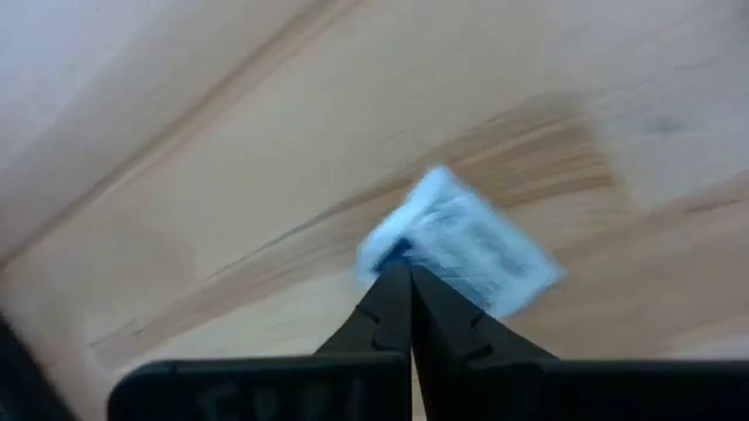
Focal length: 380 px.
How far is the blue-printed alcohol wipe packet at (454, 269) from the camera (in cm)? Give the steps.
True size ≈ 5.0 cm
Opposite edges: (390, 215), (507, 315)
Apparent size = sqrt((507 - 390)^2 + (315 - 215)^2) = 154 px
Depth = focal length * true size / apparent size = 380 * 5.0 / 154 = 12.3 cm
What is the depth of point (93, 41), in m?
0.14
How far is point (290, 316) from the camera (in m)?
0.15
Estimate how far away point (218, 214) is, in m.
0.15
